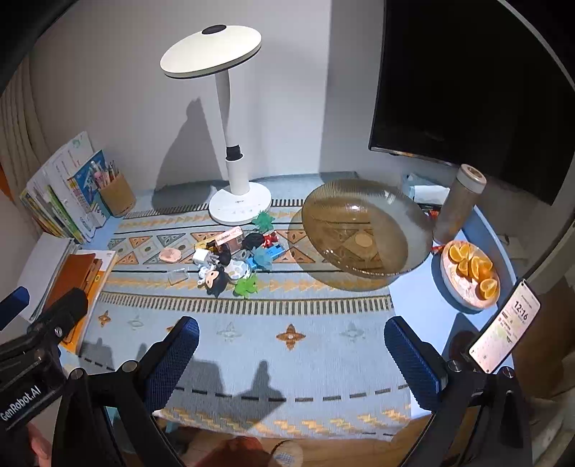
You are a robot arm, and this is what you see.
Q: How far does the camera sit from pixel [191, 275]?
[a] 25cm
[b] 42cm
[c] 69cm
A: [b] 42cm
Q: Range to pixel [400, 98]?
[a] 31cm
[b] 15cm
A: [a] 31cm
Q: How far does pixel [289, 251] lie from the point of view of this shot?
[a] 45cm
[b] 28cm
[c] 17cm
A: [a] 45cm
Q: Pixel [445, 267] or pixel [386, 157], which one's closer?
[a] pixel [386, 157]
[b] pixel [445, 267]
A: [b] pixel [445, 267]
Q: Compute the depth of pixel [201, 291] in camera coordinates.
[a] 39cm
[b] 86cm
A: [a] 39cm
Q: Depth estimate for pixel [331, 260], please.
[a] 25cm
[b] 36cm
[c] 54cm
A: [b] 36cm
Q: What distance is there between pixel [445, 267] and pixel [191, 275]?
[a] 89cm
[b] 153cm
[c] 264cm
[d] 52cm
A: [d] 52cm
